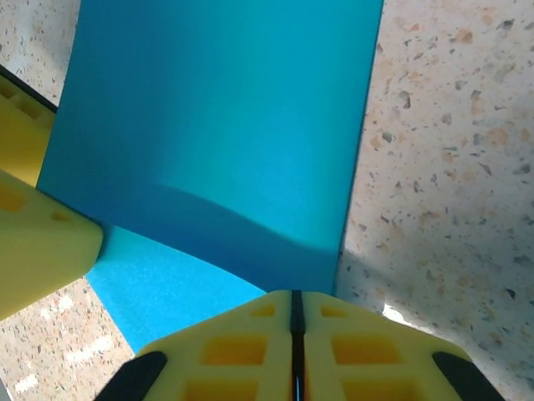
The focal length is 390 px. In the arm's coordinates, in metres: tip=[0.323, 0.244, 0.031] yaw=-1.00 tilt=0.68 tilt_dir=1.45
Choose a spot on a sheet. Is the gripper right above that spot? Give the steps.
Sheet: pixel (220, 71)
Going straight down, the gripper lands at: (341, 281)
Gap right in the image ≈ -0.039 m
Gap up in the image ≈ 0.063 m
Image right, in the arm's axes = (cos(yaw), sin(yaw)) = (cos(-1.00), sin(-1.00)) = (0.540, -0.841)
Image up, in the arm's axes = (-sin(yaw), cos(yaw)) = (0.841, 0.540)
Move = gap right × image right + gap up × image up = -0.039 × (0.540, -0.841) + 0.063 × (0.841, 0.540) = (0.032, 0.067) m
New position = tip + move = (0.323, 0.244) + (0.032, 0.067) = (0.355, 0.311) m
Distance to move = √(0.032² + 0.067²) = 0.074 m
Lined up (within 0.02 m)? 0.074 ≥ 0.02, so no
